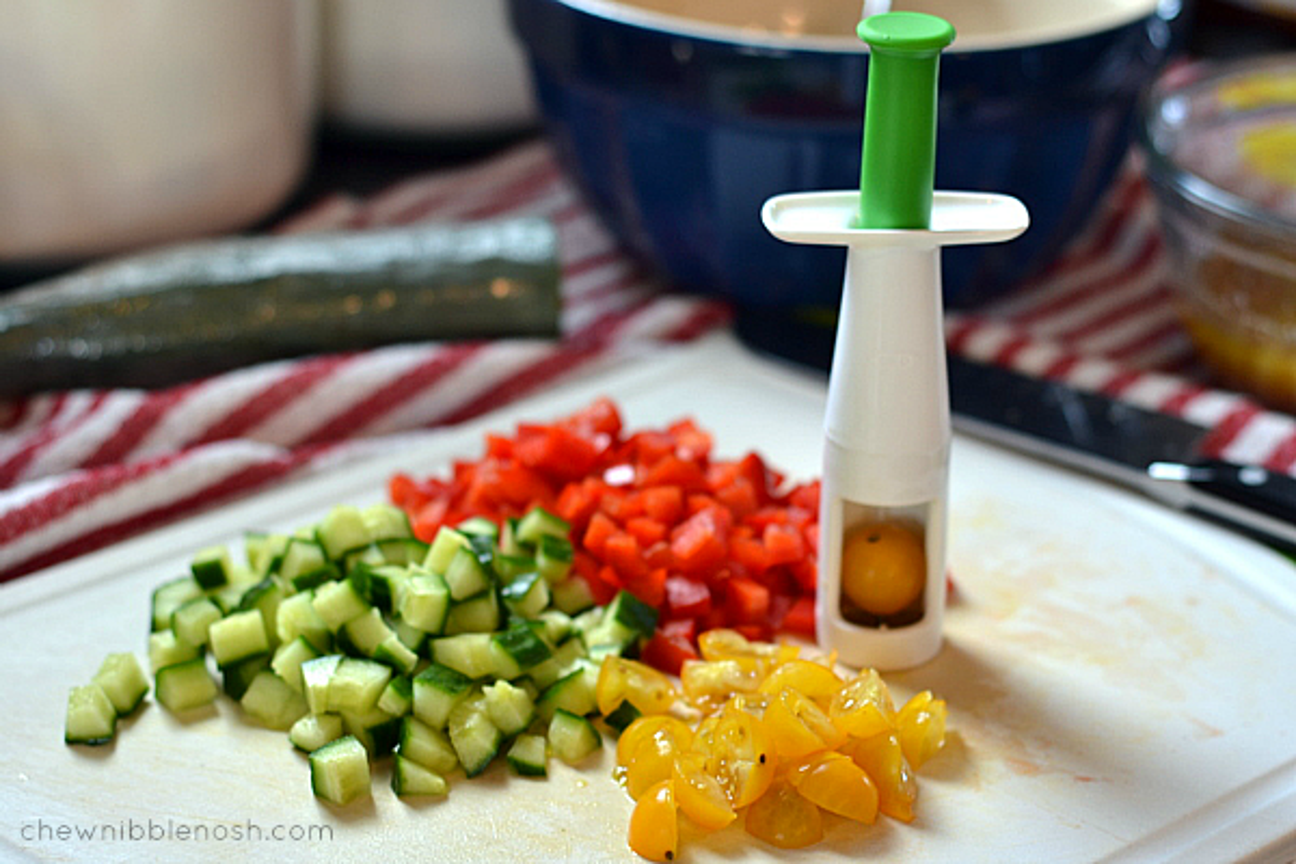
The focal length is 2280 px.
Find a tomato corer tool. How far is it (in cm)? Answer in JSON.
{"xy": [891, 338], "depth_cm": 62.3}
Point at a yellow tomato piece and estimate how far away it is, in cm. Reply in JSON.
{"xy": [737, 754], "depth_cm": 60.4}
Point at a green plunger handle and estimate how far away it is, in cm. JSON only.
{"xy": [899, 119], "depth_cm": 59.7}
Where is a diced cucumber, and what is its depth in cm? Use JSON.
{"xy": [474, 735], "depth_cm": 62.5}
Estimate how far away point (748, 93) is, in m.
0.803
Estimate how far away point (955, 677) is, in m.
0.669
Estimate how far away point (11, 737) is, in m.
0.643
